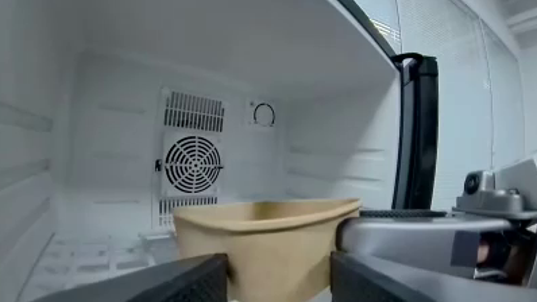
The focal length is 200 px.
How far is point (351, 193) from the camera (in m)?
0.283
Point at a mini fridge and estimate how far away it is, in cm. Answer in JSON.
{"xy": [107, 50], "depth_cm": 18.7}
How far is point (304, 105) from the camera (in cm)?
35.9
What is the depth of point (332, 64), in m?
0.231
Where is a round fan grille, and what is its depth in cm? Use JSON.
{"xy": [192, 165], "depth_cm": 26.6}
